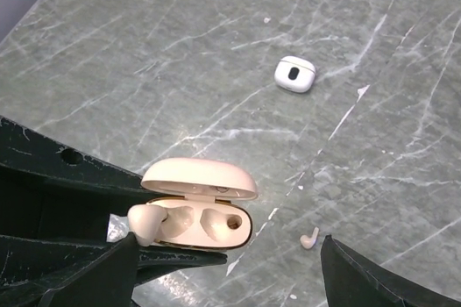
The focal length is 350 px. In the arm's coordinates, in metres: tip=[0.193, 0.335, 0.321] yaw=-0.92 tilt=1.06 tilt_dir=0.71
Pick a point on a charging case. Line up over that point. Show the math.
Charging case: pixel (203, 221)
Where the gripper would land: (232, 247)
Error right in the image ≈ -0.013 m
Error up in the image ≈ 0.012 m
Image right, in the arm's axes = (cos(yaw), sin(yaw)) = (cos(-0.92), sin(-0.92)) = (0.606, -0.796)
Image up, in the arm's axes = (-sin(yaw), cos(yaw)) = (0.796, 0.606)
Move = error right * image right + error up * image up = -0.013 * (0.606, -0.796) + 0.012 * (0.796, 0.606) = (0.002, 0.018) m
Goal = tip + move = (0.193, 0.335) + (0.002, 0.018) = (0.195, 0.353) m
Length of the move = sqrt(0.002^2 + 0.018^2) = 0.018 m
Lined up to begin with (within 0.02 m)? 0.018 < 0.02, so yes
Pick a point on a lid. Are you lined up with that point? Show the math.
Lid: pixel (176, 175)
Where the gripper would land: (232, 247)
Error right in the image ≈ -0.021 m
Error up in the image ≈ 0.030 m
Image right, in the arm's axes = (cos(yaw), sin(yaw)) = (cos(-0.92), sin(-0.92)) = (0.606, -0.796)
Image up, in the arm's axes = (-sin(yaw), cos(yaw)) = (0.796, 0.606)
Move = error right * image right + error up * image up = -0.021 * (0.606, -0.796) + 0.030 * (0.796, 0.606) = (0.011, 0.035) m
Goal = tip + move = (0.193, 0.335) + (0.011, 0.035) = (0.204, 0.370) m
Length of the move = sqrt(0.011^2 + 0.035^2) = 0.037 m
Lined up (within 0.02 m)? 0.037 >= 0.02, so no
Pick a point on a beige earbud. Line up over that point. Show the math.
Beige earbud: pixel (307, 241)
Where the gripper would land: (232, 247)
Error right in the image ≈ 0.057 m
Error up in the image ≈ 0.023 m
Image right, in the arm's axes = (cos(yaw), sin(yaw)) = (cos(-0.92), sin(-0.92)) = (0.606, -0.796)
Image up, in the arm's axes = (-sin(yaw), cos(yaw)) = (0.796, 0.606)
Move = error right * image right + error up * image up = 0.057 * (0.606, -0.796) + 0.023 * (0.796, 0.606) = (0.053, -0.031) m
Goal = tip + move = (0.193, 0.335) + (0.053, -0.031) = (0.246, 0.304) m
Length of the move = sqrt(0.053^2 + (-0.031)^2) = 0.061 m
Lined up to begin with (within 0.02 m)? 0.061 >= 0.02, so no
